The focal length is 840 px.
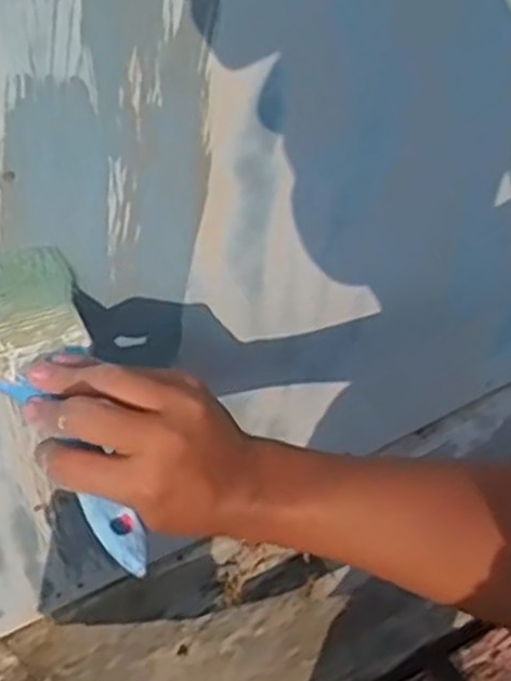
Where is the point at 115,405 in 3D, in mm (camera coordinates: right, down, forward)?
(-73, 34, 443)

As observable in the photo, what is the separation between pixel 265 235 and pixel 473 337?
0.35 m

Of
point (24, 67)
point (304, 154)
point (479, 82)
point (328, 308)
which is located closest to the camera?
point (24, 67)

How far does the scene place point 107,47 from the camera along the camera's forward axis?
42.8 cm

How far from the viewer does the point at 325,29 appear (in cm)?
49.5

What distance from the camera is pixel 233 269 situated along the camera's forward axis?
601 mm

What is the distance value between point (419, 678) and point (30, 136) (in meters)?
1.24

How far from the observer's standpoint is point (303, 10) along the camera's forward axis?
47.7 cm

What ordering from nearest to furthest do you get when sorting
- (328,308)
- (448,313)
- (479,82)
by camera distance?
(479,82) → (328,308) → (448,313)

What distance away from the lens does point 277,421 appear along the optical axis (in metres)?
0.78

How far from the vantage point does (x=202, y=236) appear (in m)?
0.56

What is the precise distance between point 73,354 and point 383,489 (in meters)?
0.19

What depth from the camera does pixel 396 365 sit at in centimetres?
85.9

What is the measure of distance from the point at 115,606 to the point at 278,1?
599 mm

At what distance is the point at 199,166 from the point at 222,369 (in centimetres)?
20.4

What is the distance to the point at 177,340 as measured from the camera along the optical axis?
0.62 metres

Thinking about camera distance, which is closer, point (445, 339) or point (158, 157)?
point (158, 157)

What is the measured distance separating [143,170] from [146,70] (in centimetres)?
6.4

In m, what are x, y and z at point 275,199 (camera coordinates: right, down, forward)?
(0.014, -0.097, 0.578)

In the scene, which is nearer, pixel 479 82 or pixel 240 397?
pixel 479 82

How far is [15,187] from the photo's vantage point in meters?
0.45

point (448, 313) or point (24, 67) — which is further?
point (448, 313)

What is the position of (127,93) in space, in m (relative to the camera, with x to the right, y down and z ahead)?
(-0.070, -0.135, 0.454)
